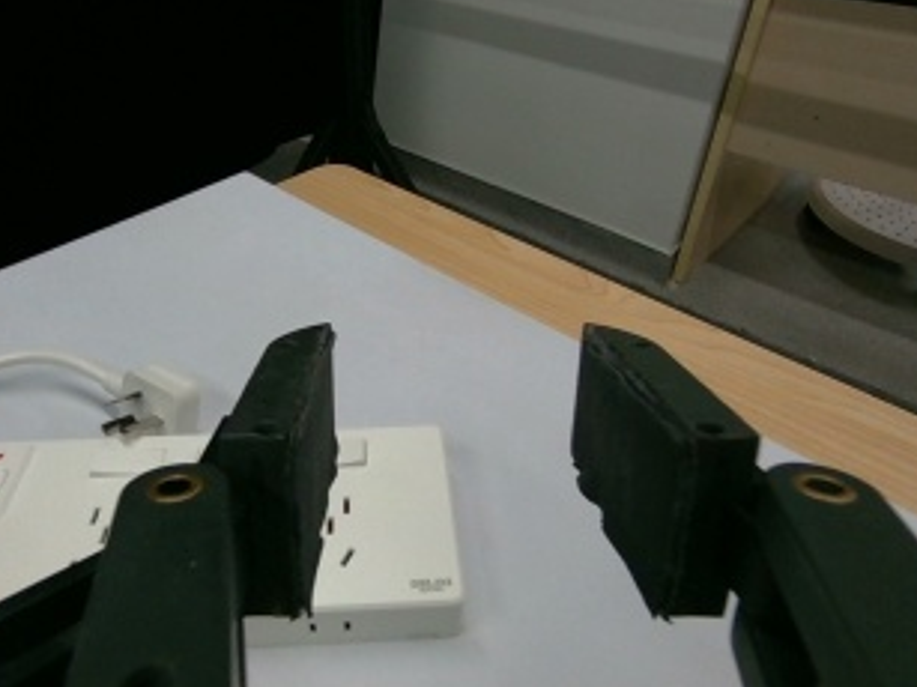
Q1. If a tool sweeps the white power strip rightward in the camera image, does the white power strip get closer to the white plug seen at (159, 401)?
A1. Yes.

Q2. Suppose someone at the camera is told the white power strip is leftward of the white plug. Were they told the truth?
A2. Yes.

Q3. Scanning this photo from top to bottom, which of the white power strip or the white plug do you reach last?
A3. The white power strip.

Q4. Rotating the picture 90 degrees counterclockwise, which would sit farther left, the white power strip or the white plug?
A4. The white plug.

